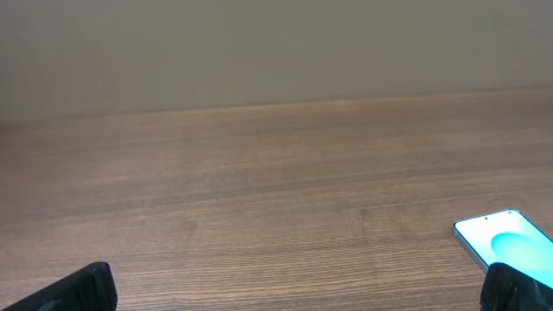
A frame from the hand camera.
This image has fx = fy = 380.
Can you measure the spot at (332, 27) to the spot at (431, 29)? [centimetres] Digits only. 15.3
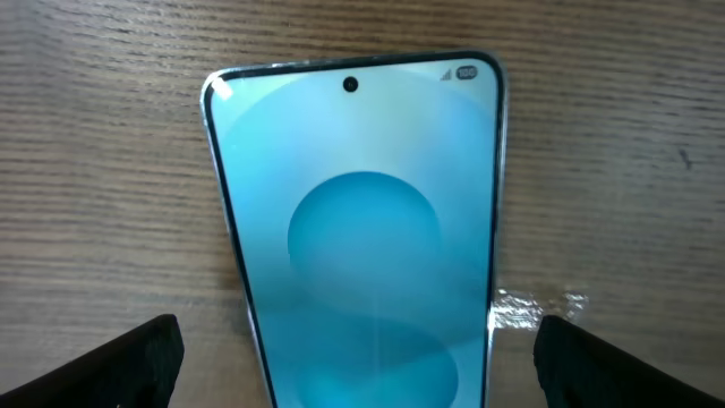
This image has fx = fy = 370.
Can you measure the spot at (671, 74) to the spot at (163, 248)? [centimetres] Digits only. 14.5
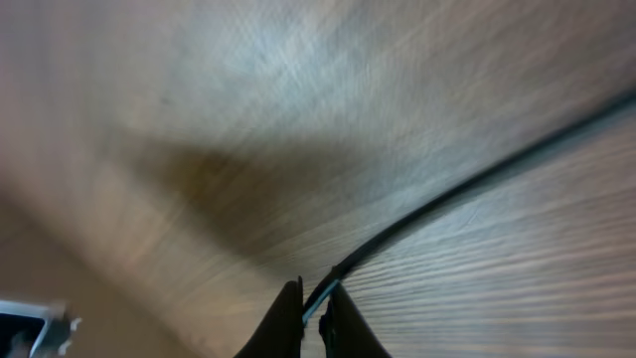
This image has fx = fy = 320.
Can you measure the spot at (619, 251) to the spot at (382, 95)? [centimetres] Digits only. 12.2
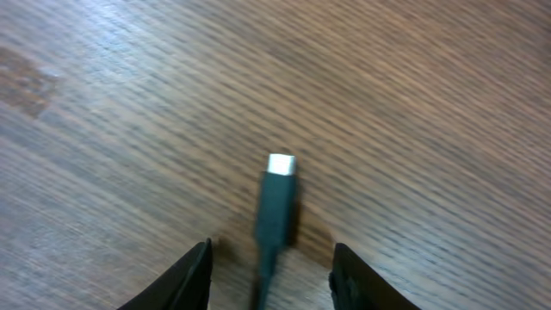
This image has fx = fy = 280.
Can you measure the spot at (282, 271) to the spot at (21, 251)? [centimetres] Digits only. 9.0
